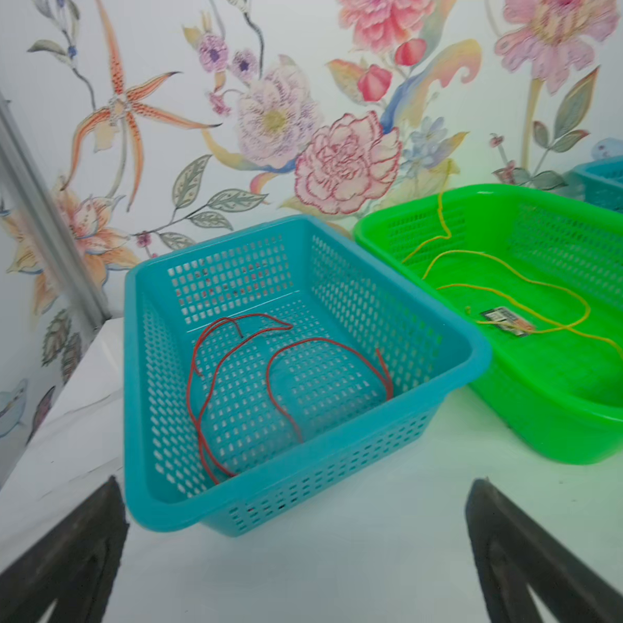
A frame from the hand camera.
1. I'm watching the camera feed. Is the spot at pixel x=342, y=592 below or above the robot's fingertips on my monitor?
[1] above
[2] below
2
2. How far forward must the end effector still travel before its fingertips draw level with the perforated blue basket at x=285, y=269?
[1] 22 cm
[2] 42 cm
2
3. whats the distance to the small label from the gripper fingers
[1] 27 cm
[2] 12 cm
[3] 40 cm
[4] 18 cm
3
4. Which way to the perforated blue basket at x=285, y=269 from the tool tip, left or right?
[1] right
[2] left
2
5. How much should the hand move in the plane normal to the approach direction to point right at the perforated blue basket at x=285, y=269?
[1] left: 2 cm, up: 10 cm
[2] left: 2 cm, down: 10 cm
2
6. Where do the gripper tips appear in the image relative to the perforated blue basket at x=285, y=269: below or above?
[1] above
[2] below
2
